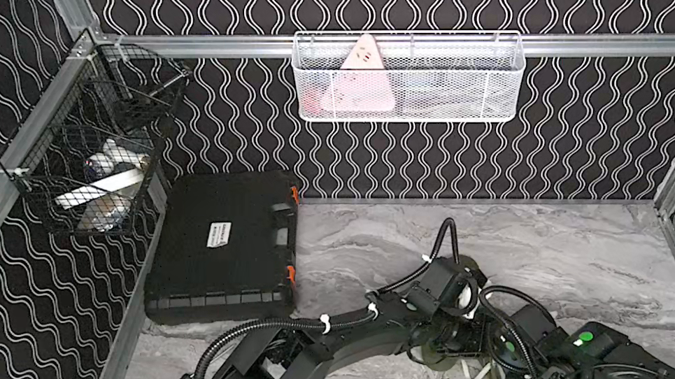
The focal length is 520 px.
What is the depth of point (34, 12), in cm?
81.7
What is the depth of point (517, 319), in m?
0.676
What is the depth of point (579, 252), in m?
1.144
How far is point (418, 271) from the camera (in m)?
0.774
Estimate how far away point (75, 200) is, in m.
0.747
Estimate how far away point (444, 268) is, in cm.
75.6
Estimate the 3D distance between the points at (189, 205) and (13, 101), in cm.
39.9
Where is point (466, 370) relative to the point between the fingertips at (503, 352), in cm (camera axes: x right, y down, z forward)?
-5.7, 4.3, 5.5
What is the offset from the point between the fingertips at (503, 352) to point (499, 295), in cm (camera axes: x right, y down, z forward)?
-2.0, -10.3, -6.1
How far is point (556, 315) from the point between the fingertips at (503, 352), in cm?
20.4
